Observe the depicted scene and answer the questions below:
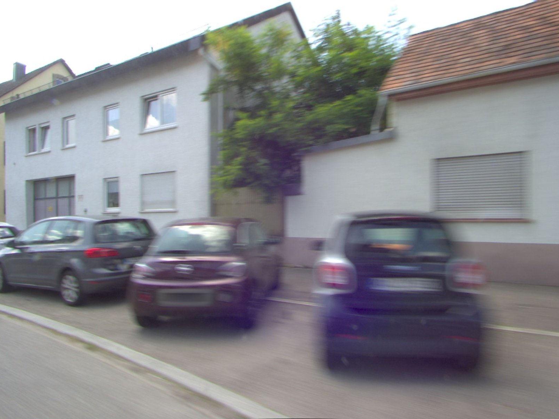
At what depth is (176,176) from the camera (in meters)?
12.5

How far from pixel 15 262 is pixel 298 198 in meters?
6.53

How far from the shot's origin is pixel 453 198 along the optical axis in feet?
24.9

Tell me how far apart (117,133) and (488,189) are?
13.7 m

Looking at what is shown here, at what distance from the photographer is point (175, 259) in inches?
174

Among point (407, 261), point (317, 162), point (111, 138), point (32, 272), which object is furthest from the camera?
point (111, 138)

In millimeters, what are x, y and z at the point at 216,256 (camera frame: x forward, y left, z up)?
(4411, 795, -580)

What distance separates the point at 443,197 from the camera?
25.4 ft

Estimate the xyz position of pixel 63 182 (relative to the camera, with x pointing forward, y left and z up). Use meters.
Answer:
(17.15, 10.42, 1.27)

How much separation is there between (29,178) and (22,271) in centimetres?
1384

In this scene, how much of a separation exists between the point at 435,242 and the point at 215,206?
9.40 m

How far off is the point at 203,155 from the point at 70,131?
8870mm

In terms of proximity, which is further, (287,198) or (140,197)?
(140,197)

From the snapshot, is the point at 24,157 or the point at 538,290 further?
the point at 24,157

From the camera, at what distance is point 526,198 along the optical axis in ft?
22.4

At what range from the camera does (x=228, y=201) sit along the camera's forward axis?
1147 centimetres

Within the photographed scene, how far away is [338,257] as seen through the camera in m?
3.34

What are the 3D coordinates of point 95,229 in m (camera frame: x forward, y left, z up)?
(6.23, 3.26, -0.34)

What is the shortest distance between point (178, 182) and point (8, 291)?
602cm

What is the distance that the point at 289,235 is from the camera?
389 inches

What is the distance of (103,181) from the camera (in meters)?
14.8

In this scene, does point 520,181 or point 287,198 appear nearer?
point 520,181

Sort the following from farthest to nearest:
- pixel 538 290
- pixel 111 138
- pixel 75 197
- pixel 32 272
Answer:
pixel 75 197 > pixel 111 138 > pixel 32 272 > pixel 538 290
